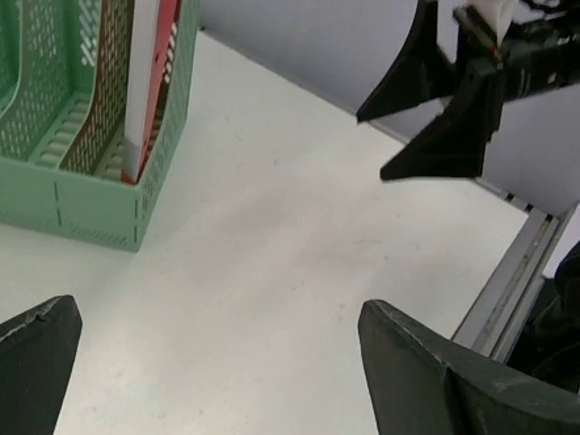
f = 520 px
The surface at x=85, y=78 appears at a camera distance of 67.1 cm.
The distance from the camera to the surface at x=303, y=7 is 86.4 cm.
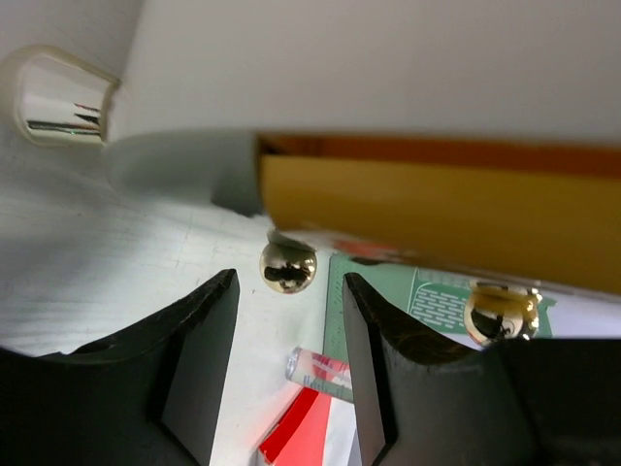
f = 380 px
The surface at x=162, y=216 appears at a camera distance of 16.5 cm.
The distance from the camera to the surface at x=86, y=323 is 13.9 cm.
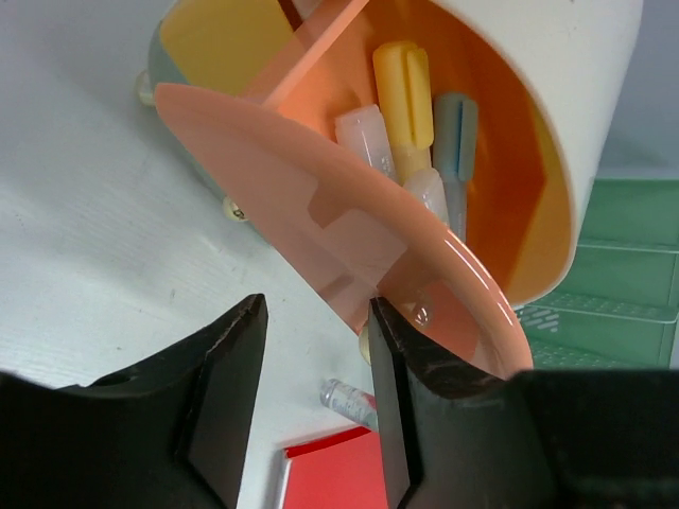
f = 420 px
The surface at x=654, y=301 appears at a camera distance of 52.7 cm.
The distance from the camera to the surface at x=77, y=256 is 26.4 cm.
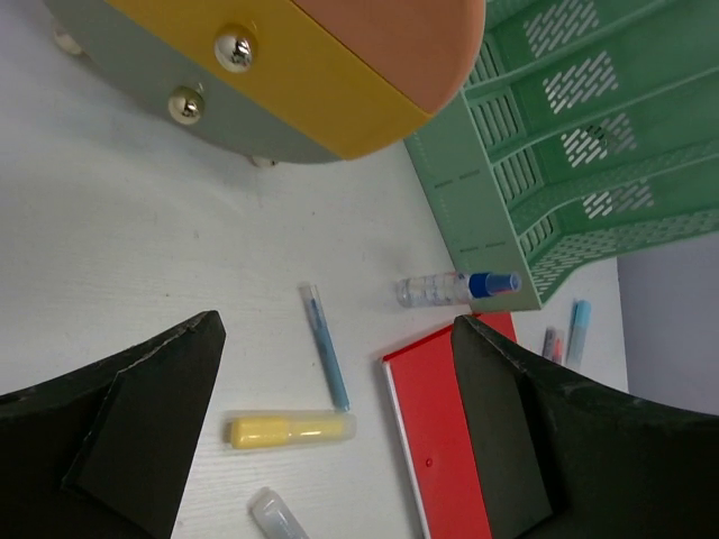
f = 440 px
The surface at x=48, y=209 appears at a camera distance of 28.4 cm.
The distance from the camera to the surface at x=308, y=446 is 37.8 cm.
